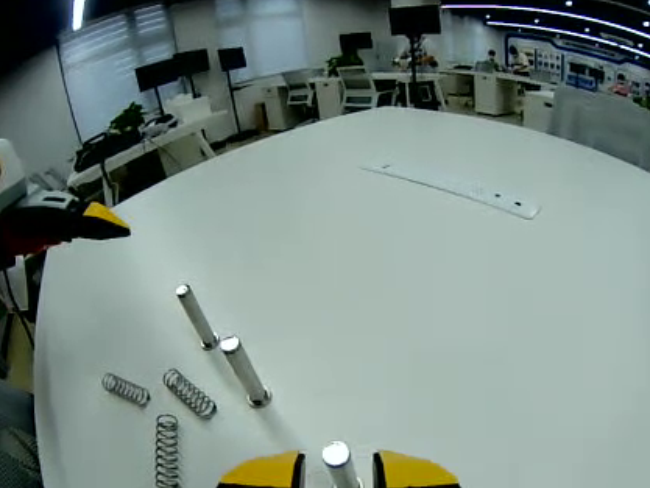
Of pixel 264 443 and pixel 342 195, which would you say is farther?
pixel 342 195

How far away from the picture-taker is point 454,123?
84.2 cm

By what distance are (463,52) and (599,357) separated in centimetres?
751.2

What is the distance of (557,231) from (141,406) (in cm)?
46.6

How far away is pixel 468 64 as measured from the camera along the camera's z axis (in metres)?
5.814

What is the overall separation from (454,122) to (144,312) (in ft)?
2.966

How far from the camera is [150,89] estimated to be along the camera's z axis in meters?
3.718

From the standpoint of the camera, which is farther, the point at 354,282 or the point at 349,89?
the point at 349,89

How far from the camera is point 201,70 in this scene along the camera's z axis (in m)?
3.973

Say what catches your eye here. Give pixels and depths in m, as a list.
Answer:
- end pin [339, 466]: 0.108 m

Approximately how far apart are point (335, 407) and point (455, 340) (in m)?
0.101

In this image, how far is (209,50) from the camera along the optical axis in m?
4.026

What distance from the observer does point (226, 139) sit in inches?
182.43

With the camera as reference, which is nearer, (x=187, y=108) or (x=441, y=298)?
(x=441, y=298)

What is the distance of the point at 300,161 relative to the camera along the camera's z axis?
64.9cm

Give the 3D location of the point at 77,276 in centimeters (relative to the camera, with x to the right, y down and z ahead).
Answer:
(-39.8, 3.2, 41.6)

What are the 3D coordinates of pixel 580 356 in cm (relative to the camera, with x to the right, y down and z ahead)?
(19.3, 7.6, 18.1)

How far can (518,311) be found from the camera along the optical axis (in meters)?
0.233
